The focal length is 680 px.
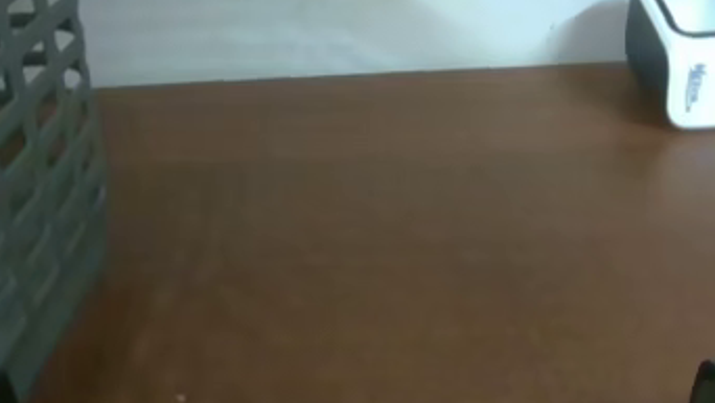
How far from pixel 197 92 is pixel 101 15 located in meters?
0.117

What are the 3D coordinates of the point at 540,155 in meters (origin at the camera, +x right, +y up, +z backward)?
(0.129, 0.033, -0.478)

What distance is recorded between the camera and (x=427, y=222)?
0.422m

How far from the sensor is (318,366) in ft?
1.076

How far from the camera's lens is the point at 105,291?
1.270ft

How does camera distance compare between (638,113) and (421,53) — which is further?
(421,53)

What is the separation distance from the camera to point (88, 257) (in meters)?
0.376

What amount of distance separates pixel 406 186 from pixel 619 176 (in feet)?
0.466

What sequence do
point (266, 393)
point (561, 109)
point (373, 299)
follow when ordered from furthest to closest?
point (561, 109), point (373, 299), point (266, 393)

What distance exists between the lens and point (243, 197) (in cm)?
46.0

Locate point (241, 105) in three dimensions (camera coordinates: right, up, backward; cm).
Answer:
(-10.0, 8.4, -58.6)

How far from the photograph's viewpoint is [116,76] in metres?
0.650

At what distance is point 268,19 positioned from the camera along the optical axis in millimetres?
615

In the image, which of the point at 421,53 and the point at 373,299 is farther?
the point at 421,53

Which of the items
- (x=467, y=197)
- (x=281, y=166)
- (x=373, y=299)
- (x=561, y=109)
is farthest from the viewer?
(x=561, y=109)

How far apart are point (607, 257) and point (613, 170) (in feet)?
0.321

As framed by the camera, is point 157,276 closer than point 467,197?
Yes

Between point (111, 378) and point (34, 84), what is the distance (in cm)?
14.4

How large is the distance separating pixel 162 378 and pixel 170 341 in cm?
2.4

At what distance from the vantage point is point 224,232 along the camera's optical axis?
426 mm

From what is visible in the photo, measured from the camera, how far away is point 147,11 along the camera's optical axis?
0.615 metres

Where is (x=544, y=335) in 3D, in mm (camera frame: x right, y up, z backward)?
(91, -65, -334)

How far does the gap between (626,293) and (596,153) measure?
0.149 metres
